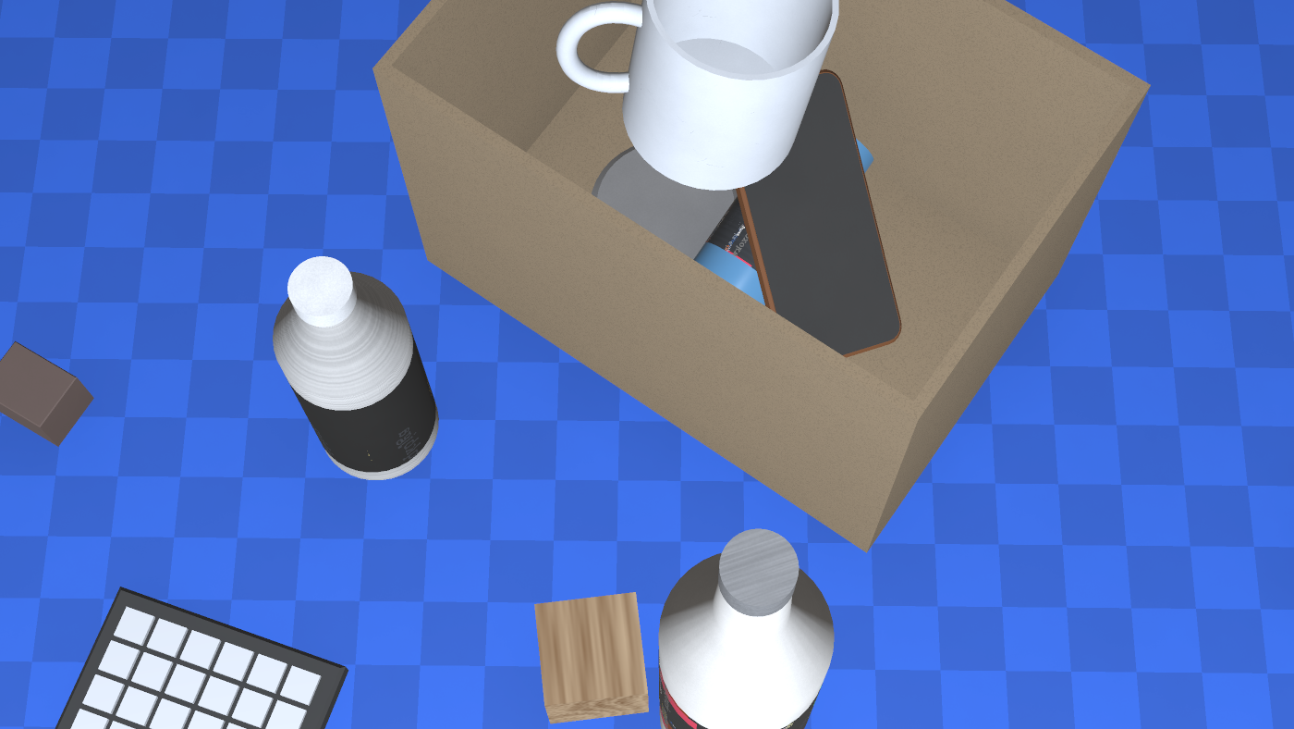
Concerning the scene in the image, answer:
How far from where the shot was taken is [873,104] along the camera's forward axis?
3.402ft

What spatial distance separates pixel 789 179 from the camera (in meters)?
0.96

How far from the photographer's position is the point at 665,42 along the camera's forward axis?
0.84m

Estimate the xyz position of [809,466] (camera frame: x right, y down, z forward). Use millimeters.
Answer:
(83, 52, 963)

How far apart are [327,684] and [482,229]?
25.0 centimetres

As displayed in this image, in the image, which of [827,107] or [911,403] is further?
[827,107]

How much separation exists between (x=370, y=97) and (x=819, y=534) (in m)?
0.37

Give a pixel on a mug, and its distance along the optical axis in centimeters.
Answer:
[703, 102], 85.7 centimeters

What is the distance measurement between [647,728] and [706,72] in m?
0.36

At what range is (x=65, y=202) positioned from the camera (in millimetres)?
1102

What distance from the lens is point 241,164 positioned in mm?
1109

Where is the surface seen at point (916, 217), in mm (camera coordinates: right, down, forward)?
(155, -84, 1090)

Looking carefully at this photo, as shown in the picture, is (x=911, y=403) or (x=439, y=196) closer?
(x=911, y=403)

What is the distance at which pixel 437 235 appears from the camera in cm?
103.4

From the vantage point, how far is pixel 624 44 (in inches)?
44.57

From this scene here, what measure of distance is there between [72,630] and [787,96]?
1.573 ft

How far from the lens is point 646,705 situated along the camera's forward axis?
97.6 centimetres
